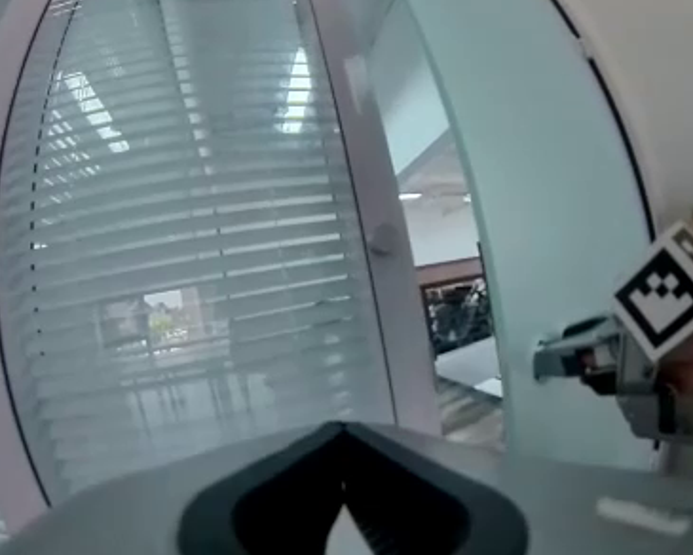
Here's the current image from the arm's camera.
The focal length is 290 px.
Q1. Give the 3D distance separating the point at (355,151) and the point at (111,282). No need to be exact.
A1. 267 mm.

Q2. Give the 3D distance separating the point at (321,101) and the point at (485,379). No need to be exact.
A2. 2714 mm.

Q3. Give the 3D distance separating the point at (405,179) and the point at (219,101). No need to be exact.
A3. 2560 mm.

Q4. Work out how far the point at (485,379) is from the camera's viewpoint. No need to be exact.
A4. 2395 mm.

